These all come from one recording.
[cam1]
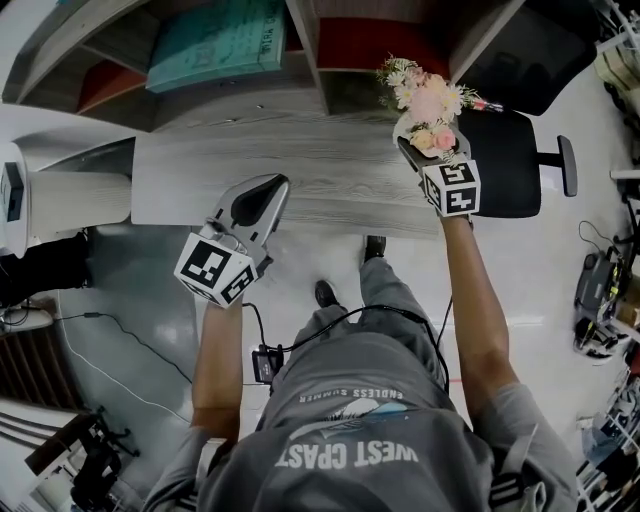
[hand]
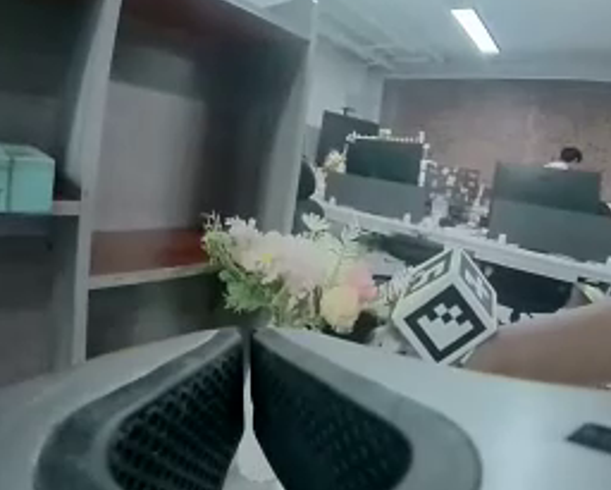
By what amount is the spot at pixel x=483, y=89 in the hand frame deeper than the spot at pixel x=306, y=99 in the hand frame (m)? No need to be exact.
~3.8 meters

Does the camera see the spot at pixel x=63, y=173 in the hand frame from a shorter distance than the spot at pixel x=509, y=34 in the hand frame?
Yes

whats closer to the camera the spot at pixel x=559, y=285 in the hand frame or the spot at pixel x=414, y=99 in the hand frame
The spot at pixel x=559, y=285 in the hand frame

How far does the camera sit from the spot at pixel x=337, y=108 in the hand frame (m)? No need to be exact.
~4.4 meters

